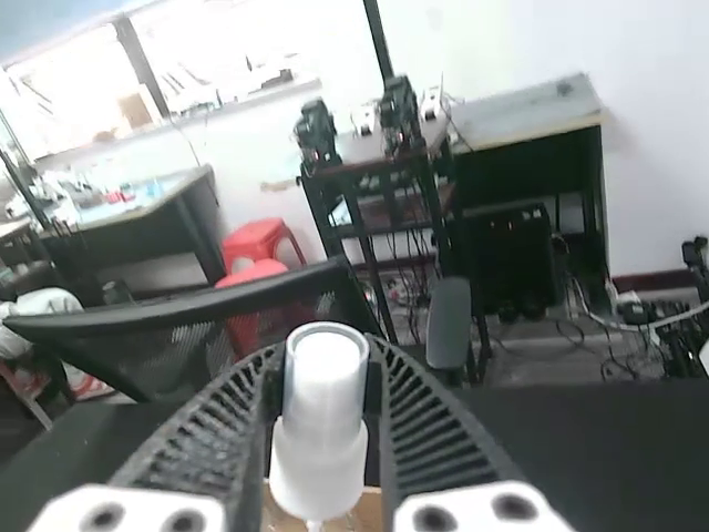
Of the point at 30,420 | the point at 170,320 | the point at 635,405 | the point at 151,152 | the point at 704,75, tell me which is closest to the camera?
the point at 635,405

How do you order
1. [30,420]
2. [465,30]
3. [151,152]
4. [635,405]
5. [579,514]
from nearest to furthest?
[579,514]
[635,405]
[465,30]
[30,420]
[151,152]

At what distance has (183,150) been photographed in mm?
2129

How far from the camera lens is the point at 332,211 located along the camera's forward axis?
1292mm

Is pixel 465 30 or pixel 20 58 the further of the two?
pixel 20 58

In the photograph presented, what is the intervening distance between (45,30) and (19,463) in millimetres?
2035

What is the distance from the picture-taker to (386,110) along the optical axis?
1.114 meters

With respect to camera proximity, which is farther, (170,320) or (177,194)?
(177,194)

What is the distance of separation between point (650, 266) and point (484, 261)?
1.811ft

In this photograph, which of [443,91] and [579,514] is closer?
[579,514]

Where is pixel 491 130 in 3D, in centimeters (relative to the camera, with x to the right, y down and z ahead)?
(37.4, -33.9, 131.0)

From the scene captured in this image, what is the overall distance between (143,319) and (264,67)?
4.957 ft

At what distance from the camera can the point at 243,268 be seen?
193.4 centimetres

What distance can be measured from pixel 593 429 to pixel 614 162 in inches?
50.76

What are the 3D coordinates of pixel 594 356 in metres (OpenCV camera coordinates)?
(0.648, 0.252, 1.326)

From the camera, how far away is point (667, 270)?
5.238 ft

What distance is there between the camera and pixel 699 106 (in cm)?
134.7

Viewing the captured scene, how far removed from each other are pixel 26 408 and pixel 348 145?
4.999ft

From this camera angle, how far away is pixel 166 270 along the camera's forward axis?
7.366 ft

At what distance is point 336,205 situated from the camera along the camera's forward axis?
1285 mm

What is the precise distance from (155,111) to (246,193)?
0.518m

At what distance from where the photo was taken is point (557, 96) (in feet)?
4.507

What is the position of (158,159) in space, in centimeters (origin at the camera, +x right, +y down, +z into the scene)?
(-82.2, -44.1, 219.0)
